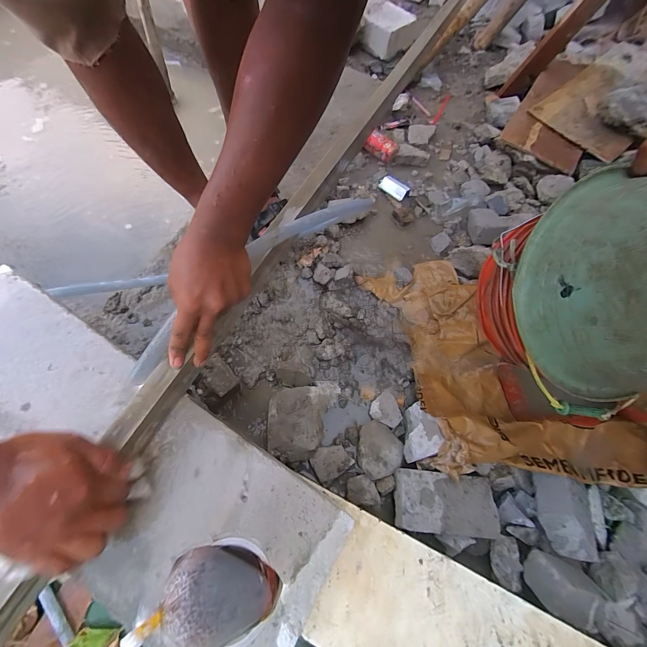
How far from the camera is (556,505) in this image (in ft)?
1.75

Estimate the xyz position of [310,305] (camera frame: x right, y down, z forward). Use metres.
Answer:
(-0.033, -0.043, 0.746)

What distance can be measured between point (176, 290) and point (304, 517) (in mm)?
286

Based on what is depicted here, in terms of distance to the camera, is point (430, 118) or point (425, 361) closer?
point (425, 361)

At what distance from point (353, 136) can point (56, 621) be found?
104.7 cm

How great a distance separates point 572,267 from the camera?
32.9 centimetres

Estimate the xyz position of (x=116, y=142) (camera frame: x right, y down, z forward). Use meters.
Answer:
(-0.669, -0.588, 0.991)

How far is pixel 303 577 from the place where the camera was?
0.32 meters

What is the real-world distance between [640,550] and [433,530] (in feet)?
1.39

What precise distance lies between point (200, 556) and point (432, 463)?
18.76 inches

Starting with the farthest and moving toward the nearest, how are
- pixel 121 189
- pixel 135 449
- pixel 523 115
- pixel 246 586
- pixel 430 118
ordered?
pixel 430 118 → pixel 523 115 → pixel 121 189 → pixel 135 449 → pixel 246 586

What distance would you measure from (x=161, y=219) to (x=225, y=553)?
89.9 cm

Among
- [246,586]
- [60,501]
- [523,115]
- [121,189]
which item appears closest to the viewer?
[246,586]

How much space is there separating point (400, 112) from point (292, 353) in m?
1.04

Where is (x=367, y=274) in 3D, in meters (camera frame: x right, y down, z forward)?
(0.114, -0.128, 0.797)

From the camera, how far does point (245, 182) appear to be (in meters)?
0.30

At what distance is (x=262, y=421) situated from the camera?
0.63 meters

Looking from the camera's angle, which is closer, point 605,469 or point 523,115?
point 605,469

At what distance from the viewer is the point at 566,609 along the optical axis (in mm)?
489

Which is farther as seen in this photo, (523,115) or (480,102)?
(480,102)

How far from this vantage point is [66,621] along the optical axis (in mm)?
568

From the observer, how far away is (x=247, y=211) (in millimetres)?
325

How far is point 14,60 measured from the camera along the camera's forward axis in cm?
117.8
